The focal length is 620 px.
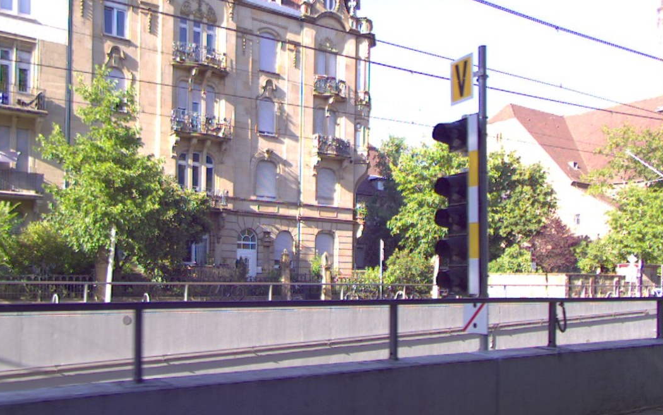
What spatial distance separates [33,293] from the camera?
23114 millimetres

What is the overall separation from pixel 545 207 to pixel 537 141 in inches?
643

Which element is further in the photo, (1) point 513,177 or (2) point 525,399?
(1) point 513,177

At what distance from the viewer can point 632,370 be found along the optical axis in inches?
254

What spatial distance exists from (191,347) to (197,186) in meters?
21.9

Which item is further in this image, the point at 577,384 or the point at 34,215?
the point at 34,215

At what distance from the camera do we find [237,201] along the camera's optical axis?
34.6 metres

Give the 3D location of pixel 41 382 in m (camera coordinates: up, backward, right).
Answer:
(-2.88, -10.11, -5.00)

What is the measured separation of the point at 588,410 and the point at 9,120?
91.6 ft

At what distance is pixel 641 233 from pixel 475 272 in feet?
132

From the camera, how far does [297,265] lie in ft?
121

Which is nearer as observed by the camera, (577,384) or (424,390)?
(424,390)

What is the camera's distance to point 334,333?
1418 centimetres

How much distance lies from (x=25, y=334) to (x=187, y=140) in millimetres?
23401

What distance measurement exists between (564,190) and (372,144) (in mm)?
20694

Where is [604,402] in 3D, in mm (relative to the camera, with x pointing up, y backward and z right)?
(-1802, -6091, 2599)

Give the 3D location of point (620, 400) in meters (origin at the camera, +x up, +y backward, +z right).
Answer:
(-1.84, -6.32, 2.84)

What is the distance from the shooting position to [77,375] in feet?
34.3

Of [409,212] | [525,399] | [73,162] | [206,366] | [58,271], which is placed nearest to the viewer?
[525,399]

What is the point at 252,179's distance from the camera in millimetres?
35596

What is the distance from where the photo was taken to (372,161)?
205 ft

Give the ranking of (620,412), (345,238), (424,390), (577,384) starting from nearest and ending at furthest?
(424,390) → (577,384) → (620,412) → (345,238)

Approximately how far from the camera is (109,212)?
19.2 m
